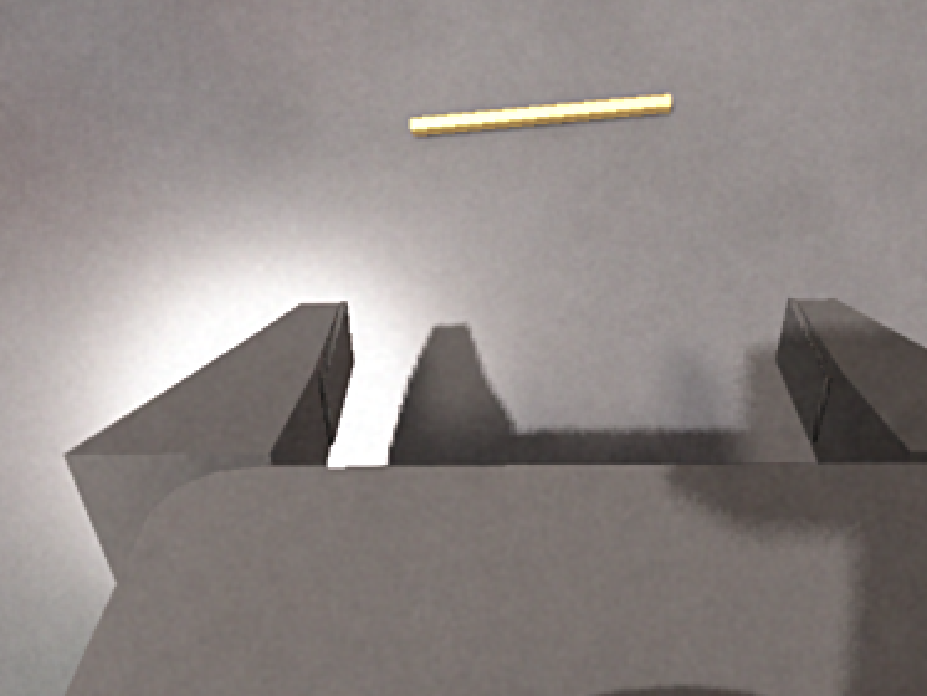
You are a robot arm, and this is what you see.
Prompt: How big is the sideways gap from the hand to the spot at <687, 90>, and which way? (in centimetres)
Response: right by 4 centimetres

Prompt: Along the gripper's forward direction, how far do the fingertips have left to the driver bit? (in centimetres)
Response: 9 centimetres

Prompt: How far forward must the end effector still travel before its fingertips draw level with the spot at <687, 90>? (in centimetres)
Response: 10 centimetres

